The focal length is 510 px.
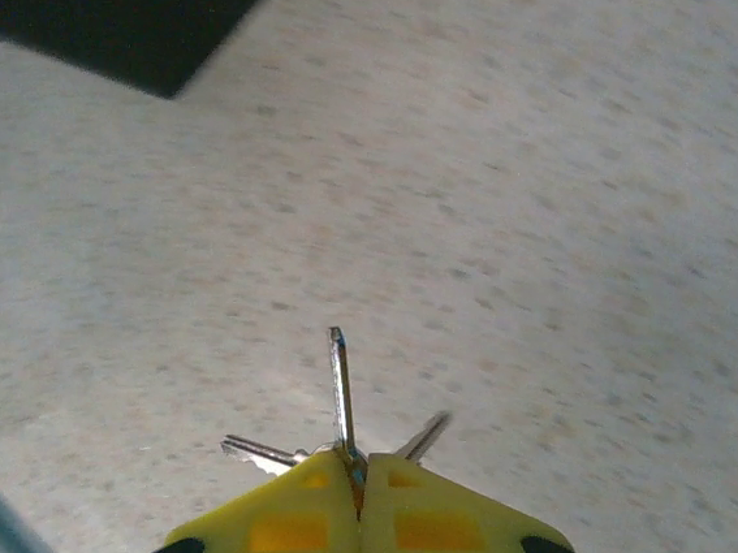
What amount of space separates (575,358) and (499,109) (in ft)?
0.253

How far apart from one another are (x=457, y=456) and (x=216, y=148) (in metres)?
0.148

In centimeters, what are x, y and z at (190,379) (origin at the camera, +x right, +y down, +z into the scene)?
(-7.6, 4.4, 21.4)

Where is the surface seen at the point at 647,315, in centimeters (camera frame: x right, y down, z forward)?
(7.5, 1.1, 13.9)

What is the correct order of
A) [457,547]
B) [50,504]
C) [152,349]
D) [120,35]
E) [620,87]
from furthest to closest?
[50,504] > [152,349] > [120,35] > [620,87] > [457,547]

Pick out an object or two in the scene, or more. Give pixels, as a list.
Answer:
- thin silver metal key [341, 389]

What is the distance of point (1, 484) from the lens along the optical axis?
28.3 centimetres

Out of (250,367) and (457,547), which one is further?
(250,367)

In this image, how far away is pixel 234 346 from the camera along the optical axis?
0.667ft

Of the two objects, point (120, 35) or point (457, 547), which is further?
point (120, 35)

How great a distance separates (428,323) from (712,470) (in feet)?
0.281

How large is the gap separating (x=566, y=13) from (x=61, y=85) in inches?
9.21

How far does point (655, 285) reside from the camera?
0.454ft

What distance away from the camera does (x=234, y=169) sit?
7.94 inches

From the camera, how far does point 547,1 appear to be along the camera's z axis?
15.0 centimetres

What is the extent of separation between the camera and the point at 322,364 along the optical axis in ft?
0.605

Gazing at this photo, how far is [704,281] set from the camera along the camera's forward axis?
0.133 metres

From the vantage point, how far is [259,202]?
197 mm
